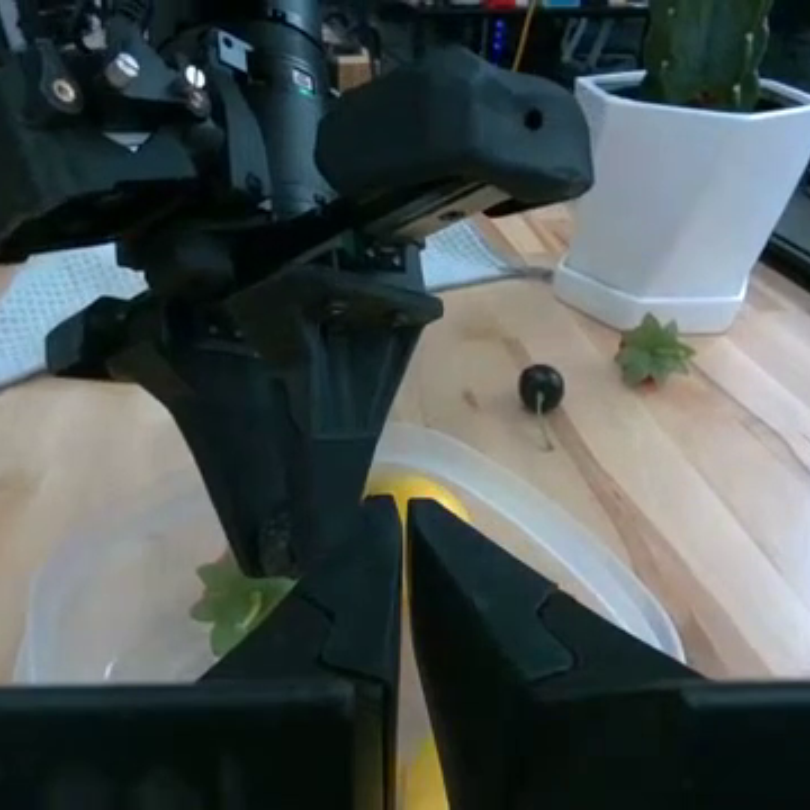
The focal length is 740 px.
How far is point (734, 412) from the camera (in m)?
0.393
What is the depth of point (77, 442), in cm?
36.9
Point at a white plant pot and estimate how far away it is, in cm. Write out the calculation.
Position in the image: (696, 167)
Endpoints: (679, 323), (702, 110)
Size in pixels = √((702 - 679)² + (323 - 110)²) = 214 px
Actual size ≈ 12.9 cm
Distance from the camera = focal length · actual size / size in pixels = 740 · 12.9 / 214 = 44.6 cm
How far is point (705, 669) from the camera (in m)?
0.254
